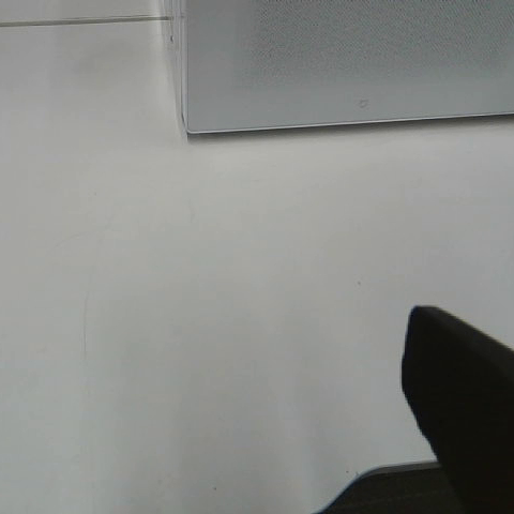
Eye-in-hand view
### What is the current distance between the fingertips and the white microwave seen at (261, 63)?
About 41.7 cm straight-line.

